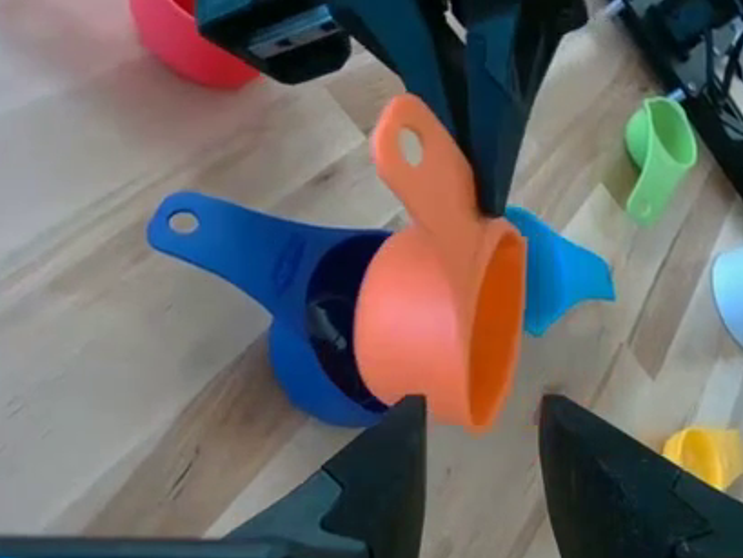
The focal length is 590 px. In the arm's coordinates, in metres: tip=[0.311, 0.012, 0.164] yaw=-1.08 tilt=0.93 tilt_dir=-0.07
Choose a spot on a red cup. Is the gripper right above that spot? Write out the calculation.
Red cup: at (186, 51)
Where the gripper would land: (216, 503)
Gap right in the image ≈ -0.051 m
Gap up in the image ≈ 0.191 m
Image right, in the arm's axes = (cos(yaw), sin(yaw)) = (cos(-1.08), sin(-1.08)) = (0.471, -0.882)
Image up, in the arm's axes = (-sin(yaw), cos(yaw)) = (0.882, 0.471)
Move = gap right × image right + gap up × image up = -0.051 × (0.471, -0.882) + 0.191 × (0.882, 0.471) = (0.144, 0.135) m
Goal = tip + move = (0.311, 0.012) + (0.144, 0.135) = (0.455, 0.147) m
Length of the move = √(0.144² + 0.135²) = 0.197 m
Lined up (within 0.02 m)? 0.197 ≥ 0.02, so no
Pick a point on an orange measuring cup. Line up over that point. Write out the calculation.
Orange measuring cup: at (444, 286)
Where the gripper would land: (216, 503)
Gap right in the image ≈ 0.026 m
Gap up in the image ≈ 0.057 m
Image right, in the arm's axes = (cos(yaw), sin(yaw)) = (cos(-1.08), sin(-1.08)) = (0.471, -0.882)
Image up, in the arm's axes = (-sin(yaw), cos(yaw)) = (0.882, 0.471)
Move = gap right × image right + gap up × image up = 0.026 × (0.471, -0.882) + 0.057 × (0.882, 0.471) = (0.063, 0.004) m
Goal = tip + move = (0.311, 0.012) + (0.063, 0.004) = (0.374, 0.016) m
Length of the move = √(0.063² + 0.004²) = 0.063 m
Lined up already (within 0.02 m)? 0.063 ≥ 0.02, so no
